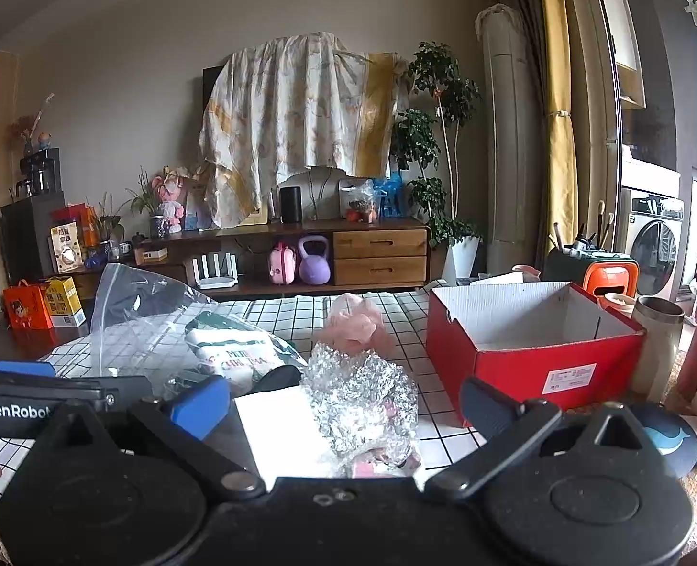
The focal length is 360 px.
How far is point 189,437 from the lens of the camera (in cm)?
7.3

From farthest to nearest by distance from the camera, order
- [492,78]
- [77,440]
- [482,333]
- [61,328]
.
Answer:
[61,328] > [492,78] > [482,333] > [77,440]

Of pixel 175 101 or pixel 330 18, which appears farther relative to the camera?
pixel 175 101

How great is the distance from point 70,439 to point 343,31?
7.313 feet

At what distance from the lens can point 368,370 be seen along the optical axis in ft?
1.143

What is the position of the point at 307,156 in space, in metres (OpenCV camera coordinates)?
(-0.218, -0.682, 1.829)

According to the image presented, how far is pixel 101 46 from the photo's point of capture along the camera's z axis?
1.616 metres

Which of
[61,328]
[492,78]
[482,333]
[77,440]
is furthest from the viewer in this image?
[61,328]

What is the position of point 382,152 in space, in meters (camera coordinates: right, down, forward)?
(0.184, -0.711, 1.841)

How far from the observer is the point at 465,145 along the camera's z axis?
1.822 meters

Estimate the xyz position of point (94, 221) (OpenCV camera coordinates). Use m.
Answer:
(-1.716, -0.436, 1.947)

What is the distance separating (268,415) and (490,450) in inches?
10.24

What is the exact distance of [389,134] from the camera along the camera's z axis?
1.808 meters

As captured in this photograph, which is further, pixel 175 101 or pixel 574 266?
pixel 175 101

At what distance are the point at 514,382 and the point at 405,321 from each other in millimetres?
325

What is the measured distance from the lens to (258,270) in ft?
6.872

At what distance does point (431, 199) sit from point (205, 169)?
1280 millimetres

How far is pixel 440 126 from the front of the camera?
5.807 feet

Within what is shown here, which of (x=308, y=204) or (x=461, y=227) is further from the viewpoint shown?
(x=308, y=204)

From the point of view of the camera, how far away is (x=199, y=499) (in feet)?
0.165

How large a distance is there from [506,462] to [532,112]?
6.355 feet

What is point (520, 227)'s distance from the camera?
1711mm

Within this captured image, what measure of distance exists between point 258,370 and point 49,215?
242.6 cm
